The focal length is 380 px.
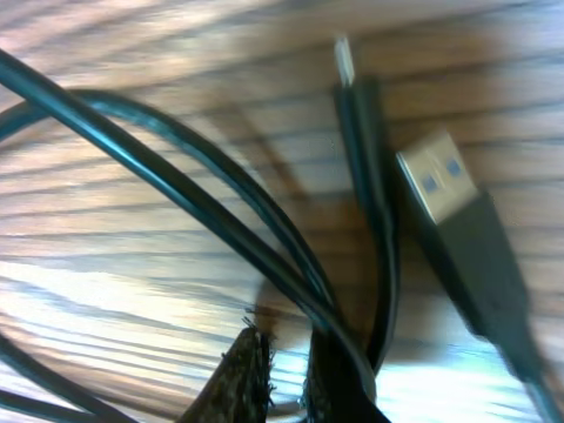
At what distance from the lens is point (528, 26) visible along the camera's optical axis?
61mm

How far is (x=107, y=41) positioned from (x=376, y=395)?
0.338 feet

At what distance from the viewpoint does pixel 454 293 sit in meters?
0.079

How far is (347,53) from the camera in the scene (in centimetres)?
7.1

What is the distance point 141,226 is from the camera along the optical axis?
3.90 inches

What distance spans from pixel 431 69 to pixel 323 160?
2.6 centimetres

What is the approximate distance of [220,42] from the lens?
0.253ft

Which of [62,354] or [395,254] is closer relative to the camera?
[395,254]

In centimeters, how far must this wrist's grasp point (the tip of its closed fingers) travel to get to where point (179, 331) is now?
3.4

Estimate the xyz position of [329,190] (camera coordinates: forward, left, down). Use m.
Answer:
(0.081, -0.010, -0.004)

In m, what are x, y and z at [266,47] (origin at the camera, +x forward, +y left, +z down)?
(0.075, 0.003, -0.032)

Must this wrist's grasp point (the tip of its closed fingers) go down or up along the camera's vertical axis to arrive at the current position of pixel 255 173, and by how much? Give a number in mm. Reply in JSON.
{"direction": "up", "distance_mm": 43}

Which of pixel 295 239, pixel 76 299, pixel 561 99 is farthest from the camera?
pixel 76 299

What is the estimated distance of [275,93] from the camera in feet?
0.253

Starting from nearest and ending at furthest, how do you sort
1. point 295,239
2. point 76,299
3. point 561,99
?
point 561,99
point 295,239
point 76,299

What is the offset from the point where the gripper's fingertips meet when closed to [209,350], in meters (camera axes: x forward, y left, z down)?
(0.012, 0.023, 0.004)

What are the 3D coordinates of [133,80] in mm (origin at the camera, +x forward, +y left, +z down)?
(86, 33, -29)

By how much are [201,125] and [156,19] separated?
23 mm

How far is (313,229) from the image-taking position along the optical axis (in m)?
0.085

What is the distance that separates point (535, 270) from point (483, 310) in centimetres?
1.3

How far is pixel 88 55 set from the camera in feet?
0.285

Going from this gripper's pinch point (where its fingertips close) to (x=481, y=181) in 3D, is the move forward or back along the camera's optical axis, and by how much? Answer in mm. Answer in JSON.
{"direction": "back", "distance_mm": 24}

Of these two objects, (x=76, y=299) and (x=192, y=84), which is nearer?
(x=192, y=84)

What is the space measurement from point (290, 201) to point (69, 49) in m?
0.061

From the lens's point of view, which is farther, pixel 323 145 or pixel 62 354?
pixel 62 354

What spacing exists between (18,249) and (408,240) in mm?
112

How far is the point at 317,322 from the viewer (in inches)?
3.36
